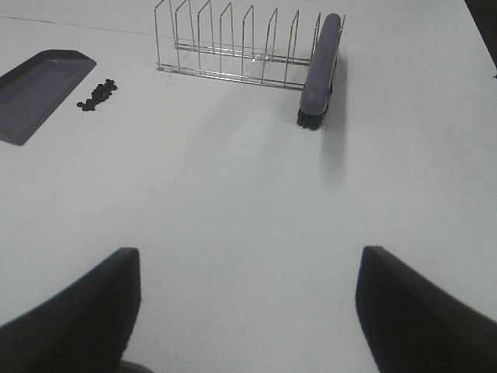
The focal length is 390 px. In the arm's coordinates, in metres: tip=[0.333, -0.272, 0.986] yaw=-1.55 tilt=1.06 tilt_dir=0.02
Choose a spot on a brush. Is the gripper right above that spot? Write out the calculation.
Brush: pixel (318, 70)
Going straight down, the gripper lands: below the image
Error right in the image: about 0.101 m
Error up in the image: about 0.378 m
Image right, in the arm's axes = (cos(yaw), sin(yaw)) = (cos(-1.55), sin(-1.55)) = (0.021, -1.000)
Image up, in the arm's axes = (-sin(yaw), cos(yaw)) = (1.000, 0.021)
Move = error right * image right + error up * image up = 0.101 * (0.021, -1.000) + 0.378 * (1.000, 0.021) = (0.380, -0.093) m
New position = tip + move = (0.333, -0.272) + (0.380, -0.093) = (0.713, -0.365) m
Length of the move = sqrt(0.380^2 + (-0.093)^2) = 0.391 m
Lined up (within 0.02 m)? 0.391 >= 0.02, so no
